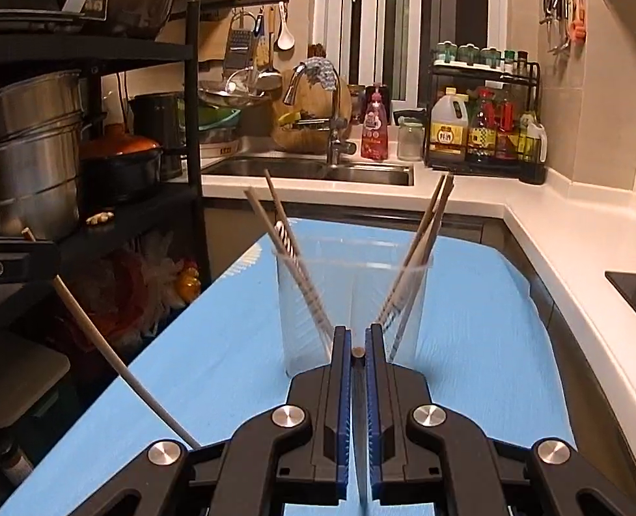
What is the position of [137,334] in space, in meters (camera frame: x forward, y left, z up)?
(0.927, 0.458, -0.195)

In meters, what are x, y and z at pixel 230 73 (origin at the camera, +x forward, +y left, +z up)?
(1.467, 0.368, 0.738)

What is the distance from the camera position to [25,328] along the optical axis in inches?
29.32

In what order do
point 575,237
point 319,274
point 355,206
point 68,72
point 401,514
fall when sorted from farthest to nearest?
point 355,206 → point 575,237 → point 68,72 → point 319,274 → point 401,514

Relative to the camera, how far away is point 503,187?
106.6 centimetres

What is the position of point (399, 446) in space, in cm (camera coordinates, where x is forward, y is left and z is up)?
(7.2, -1.5, -3.8)

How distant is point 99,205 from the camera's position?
0.826 meters

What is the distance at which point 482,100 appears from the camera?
1.193 meters

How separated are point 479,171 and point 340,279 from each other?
1.046 m

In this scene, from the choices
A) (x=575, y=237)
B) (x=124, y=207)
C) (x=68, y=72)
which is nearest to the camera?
(x=68, y=72)

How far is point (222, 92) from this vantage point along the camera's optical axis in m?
1.239

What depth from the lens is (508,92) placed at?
123.9cm

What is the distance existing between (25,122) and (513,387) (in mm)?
823

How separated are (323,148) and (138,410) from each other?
1248 millimetres

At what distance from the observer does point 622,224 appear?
2.558 ft

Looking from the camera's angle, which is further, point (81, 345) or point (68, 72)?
point (81, 345)

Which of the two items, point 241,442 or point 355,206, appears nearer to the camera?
point 241,442

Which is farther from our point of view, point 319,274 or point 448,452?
point 319,274

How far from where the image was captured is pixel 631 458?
278 mm

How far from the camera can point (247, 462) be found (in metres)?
0.066

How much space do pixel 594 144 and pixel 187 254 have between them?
121.6 cm

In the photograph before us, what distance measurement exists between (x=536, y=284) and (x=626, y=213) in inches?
20.08

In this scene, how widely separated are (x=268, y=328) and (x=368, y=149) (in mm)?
1037
